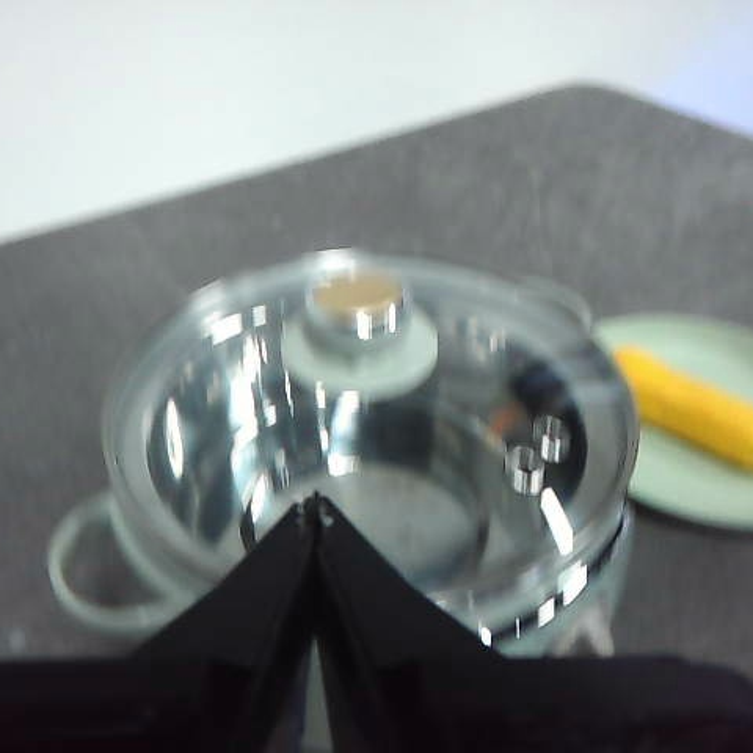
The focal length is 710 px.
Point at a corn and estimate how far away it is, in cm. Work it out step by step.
Pixel: (680, 403)
Edge pixels: (689, 441), (715, 387)
Span in pixels = sqrt((715 - 689)^2 + (441 - 387)^2) = 60 px
Real span: about 4.1 cm
Distance from the camera = focal length * real span / span in pixels = 710 * 4.1 / 60 = 48.5 cm
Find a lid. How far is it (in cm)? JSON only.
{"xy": [515, 487], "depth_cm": 35.0}
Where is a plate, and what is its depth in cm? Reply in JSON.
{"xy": [680, 479], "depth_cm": 44.9}
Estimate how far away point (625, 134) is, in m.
0.847
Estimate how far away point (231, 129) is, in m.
0.804
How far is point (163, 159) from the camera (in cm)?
78.4
